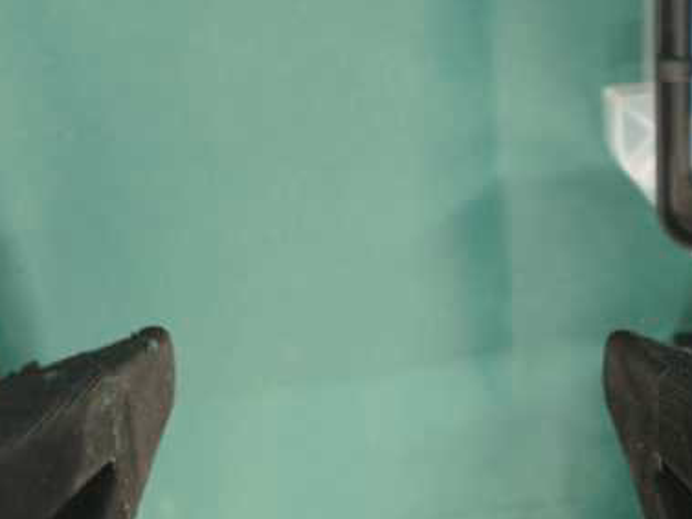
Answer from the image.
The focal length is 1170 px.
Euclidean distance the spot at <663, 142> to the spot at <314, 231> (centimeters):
14
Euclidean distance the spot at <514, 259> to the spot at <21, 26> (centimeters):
18
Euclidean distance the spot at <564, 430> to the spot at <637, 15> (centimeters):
16
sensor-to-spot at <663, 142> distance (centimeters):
30
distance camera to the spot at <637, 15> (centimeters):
39
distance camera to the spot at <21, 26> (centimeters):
37
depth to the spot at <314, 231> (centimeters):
40
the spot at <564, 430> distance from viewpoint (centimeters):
44
